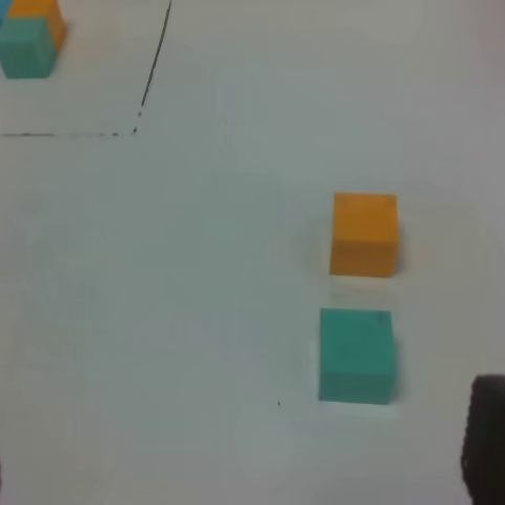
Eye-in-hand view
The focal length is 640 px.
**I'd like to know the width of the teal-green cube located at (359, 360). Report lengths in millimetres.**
41 mm.

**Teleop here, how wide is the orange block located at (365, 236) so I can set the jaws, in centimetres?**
4.0 cm.

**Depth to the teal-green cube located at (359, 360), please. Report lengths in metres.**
0.356 m.

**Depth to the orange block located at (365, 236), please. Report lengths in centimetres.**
40.7 cm.

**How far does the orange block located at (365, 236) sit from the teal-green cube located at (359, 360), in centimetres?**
8.8 cm.

